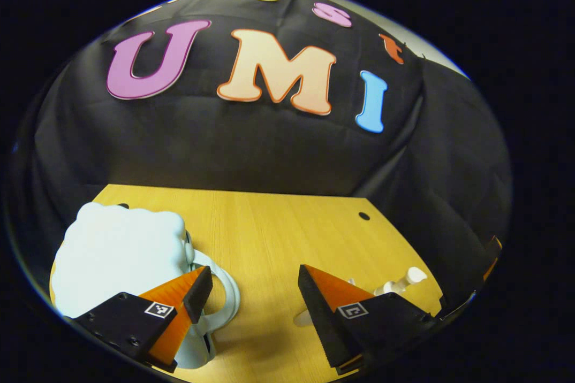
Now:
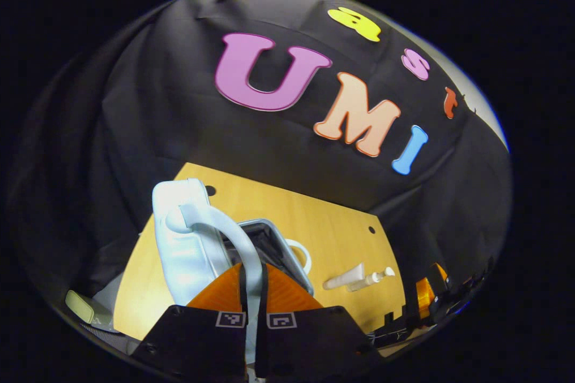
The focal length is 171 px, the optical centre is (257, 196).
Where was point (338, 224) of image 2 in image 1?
[312, 223]
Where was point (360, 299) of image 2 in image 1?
hidden
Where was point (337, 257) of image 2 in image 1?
[317, 256]
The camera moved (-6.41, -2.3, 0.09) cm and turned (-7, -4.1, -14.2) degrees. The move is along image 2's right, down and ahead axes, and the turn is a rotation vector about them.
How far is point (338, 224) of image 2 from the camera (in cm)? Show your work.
In image 1: (312, 223)
Lens distortion: too large to triangulate
Depth by eye: about 44.0 cm
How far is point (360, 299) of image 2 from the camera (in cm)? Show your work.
In image 1: hidden, so can't triangulate
Depth by eye: about 26.8 cm
